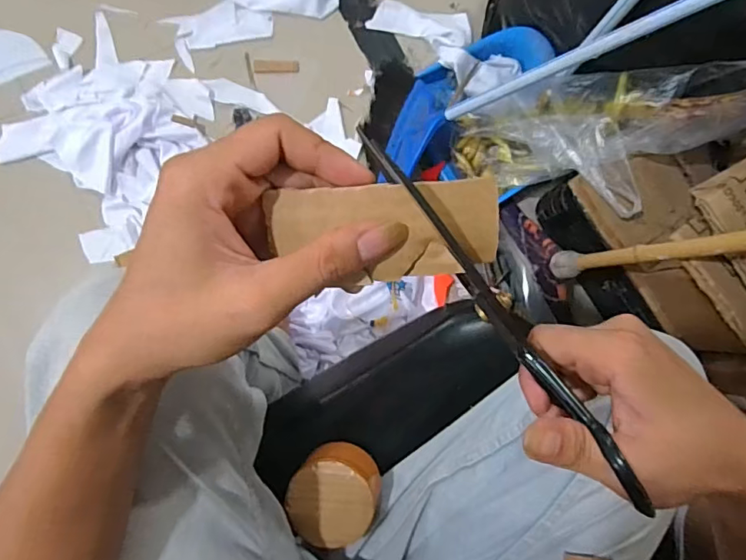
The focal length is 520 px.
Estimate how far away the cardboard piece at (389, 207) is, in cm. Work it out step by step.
Edges: (267, 236), (498, 225)
Physical span ≈ 10.4 cm
Span in the image = √((498 - 267)² + (236 - 225)²) = 231 px
Distance = focal length · physical span / span in the image = 520 · 10.4 / 231 = 23.4 cm
